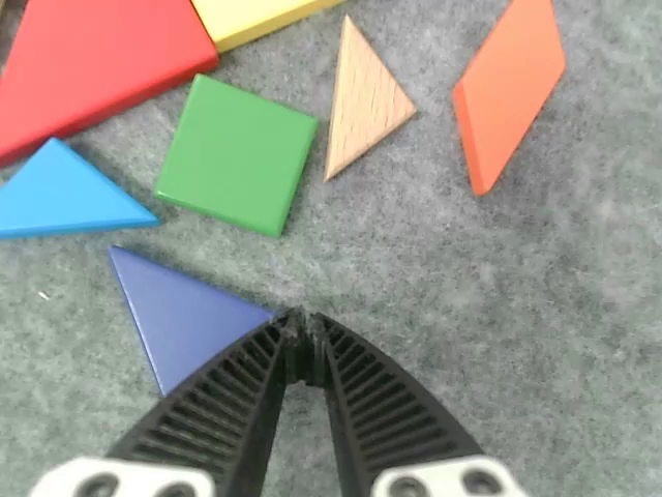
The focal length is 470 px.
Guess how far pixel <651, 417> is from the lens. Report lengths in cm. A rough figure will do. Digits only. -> 15
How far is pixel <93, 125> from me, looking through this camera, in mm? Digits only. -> 132
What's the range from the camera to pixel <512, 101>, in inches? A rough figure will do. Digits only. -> 6
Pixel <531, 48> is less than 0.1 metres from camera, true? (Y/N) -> N
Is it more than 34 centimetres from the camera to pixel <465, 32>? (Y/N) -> N
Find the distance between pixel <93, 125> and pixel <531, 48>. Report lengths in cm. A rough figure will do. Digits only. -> 13
